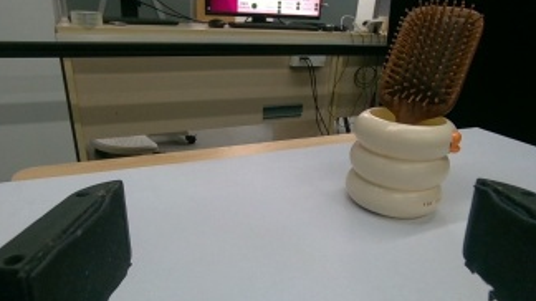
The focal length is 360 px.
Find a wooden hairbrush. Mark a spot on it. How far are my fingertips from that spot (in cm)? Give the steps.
Where the fingertips would meet: pixel (287, 195), depth: about 11.4 cm
Wooden hairbrush: pixel (440, 30), depth: about 37.4 cm
Ahead = object depth - fingertip depth = 37.4 - 11.4 = 26.0 cm
Right of the fingertips: about 18.3 cm
Down from the fingertips: about -15.6 cm
Straight-line distance = sqrt(ahead^2 + right^2 + down^2) = sqrt(26.0^2 + 18.3^2 + (-15.6)^2) = 35.4 cm
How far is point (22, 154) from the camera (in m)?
1.301
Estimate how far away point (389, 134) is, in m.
0.345
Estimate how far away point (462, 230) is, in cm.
36.1
